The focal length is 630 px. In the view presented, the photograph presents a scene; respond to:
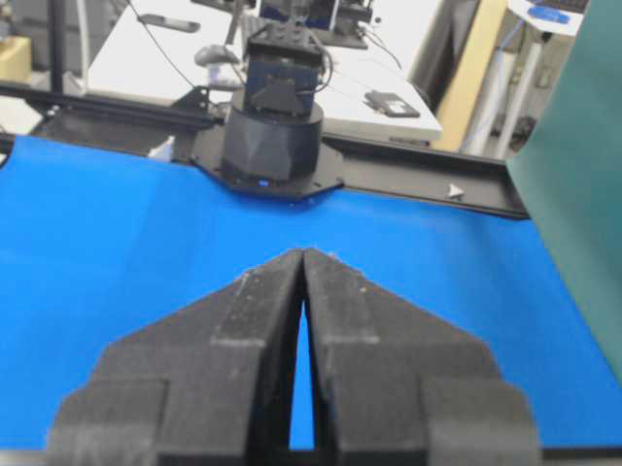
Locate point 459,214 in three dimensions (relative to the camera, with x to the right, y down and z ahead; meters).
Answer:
(0.201, -0.037, 0.835)

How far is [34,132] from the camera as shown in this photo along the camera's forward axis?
833 mm

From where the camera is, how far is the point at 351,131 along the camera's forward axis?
1.13m

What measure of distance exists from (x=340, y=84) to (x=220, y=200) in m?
0.60

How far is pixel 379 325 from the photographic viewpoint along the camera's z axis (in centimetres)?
9.4

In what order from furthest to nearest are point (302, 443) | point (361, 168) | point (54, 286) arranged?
point (361, 168), point (54, 286), point (302, 443)

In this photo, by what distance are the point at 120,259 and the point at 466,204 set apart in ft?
1.54

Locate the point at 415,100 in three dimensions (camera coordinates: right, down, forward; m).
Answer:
(0.218, -0.284, 1.268)

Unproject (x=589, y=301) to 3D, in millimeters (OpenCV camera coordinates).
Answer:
(291, 61, 651)

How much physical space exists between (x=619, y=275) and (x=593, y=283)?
0.141 ft

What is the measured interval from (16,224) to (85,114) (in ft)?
1.06

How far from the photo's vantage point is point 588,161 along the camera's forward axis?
661mm

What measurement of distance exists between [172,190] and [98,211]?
0.10 m

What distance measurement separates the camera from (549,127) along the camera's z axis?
29.35 inches

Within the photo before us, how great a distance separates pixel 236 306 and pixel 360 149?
2.834 feet

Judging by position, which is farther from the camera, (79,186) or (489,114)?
(489,114)

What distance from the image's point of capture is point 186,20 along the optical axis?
143.9 cm

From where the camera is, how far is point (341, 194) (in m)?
0.82

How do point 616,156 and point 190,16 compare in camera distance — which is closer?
point 616,156

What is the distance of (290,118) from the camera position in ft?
2.38

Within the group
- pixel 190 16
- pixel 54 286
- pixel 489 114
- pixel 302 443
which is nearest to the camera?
pixel 302 443

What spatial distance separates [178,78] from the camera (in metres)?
1.12

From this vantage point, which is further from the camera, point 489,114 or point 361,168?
point 489,114
